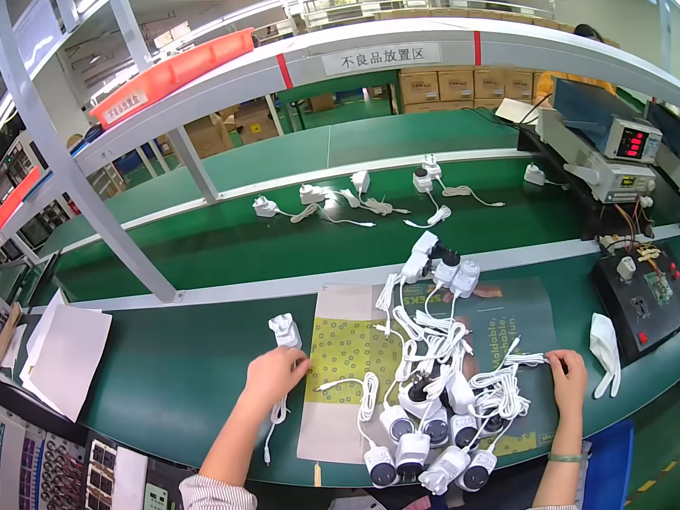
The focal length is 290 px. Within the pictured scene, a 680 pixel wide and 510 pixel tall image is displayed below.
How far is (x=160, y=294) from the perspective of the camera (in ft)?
2.294

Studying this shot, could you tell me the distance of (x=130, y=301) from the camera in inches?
29.45

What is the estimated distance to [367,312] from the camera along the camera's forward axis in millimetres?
580

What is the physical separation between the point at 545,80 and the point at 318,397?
1.592 metres

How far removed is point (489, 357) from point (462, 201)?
450 millimetres

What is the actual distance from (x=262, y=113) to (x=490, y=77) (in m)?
2.268

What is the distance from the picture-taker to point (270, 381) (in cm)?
41.3

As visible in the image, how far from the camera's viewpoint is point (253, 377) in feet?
1.389

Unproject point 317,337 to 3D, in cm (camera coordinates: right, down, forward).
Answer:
(-4.2, 16.1, 55.6)

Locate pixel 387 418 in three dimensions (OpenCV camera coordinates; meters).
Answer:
(0.078, 0.259, 0.410)

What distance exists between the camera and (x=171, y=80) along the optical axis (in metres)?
0.380

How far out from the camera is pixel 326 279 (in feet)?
2.106

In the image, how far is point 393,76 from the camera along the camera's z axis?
2.302m

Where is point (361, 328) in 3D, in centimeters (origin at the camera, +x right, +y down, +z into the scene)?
(4.3, 14.3, 56.1)

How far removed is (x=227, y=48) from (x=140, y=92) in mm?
231

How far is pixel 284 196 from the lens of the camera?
891 millimetres
